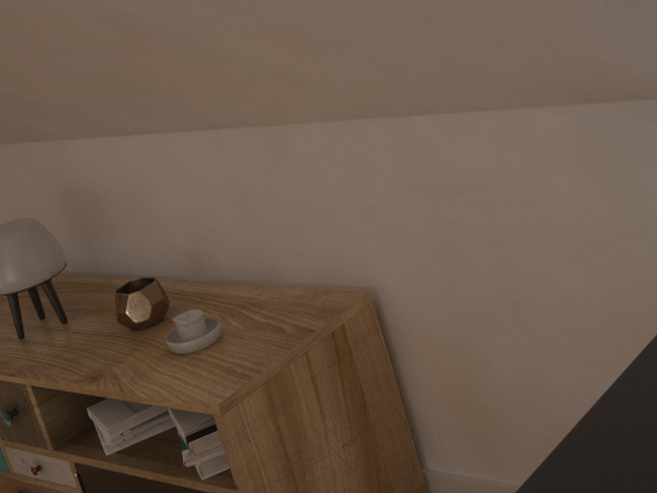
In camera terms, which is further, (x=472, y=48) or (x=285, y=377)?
(x=285, y=377)

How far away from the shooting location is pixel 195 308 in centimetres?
331

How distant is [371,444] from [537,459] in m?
0.41

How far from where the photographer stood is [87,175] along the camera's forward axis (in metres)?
3.70

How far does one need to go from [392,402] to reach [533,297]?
0.55 m

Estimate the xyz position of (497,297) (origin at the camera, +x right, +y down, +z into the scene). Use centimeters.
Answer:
(40, 12, 285)

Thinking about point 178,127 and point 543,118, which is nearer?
point 543,118

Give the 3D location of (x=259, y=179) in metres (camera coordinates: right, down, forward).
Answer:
(-0.18, -0.18, 3.21)

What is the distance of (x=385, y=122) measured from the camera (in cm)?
284

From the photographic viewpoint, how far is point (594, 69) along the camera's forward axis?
7.45 ft

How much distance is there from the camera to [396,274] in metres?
3.04

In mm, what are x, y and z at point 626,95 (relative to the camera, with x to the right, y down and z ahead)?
(597, -301, 2375)

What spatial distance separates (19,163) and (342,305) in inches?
55.9

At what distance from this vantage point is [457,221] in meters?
2.83

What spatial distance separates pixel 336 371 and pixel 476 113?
2.46ft

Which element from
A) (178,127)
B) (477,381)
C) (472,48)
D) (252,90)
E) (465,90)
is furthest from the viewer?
(178,127)

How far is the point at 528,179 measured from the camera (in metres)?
2.65

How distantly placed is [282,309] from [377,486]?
0.50 m

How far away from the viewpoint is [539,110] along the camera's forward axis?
100 inches

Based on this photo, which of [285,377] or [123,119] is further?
[123,119]

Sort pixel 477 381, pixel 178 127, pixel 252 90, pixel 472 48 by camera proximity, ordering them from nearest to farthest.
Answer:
pixel 472 48, pixel 252 90, pixel 477 381, pixel 178 127

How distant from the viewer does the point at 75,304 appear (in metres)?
3.64

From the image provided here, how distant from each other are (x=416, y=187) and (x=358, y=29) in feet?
2.14
